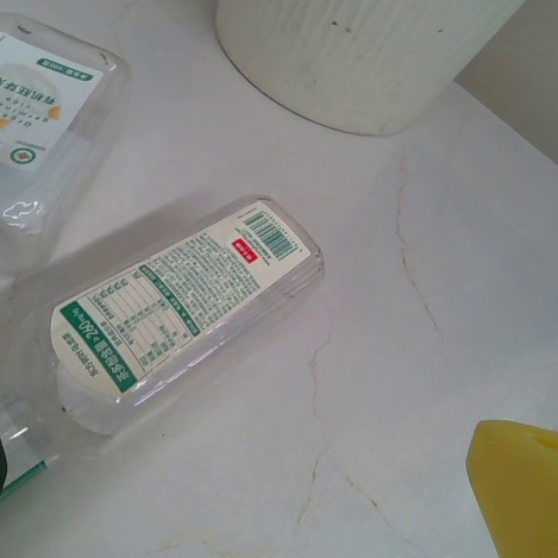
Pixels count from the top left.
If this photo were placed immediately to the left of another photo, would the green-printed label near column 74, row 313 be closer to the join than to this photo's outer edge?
No.
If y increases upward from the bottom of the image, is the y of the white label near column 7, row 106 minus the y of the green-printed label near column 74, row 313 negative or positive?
Positive.
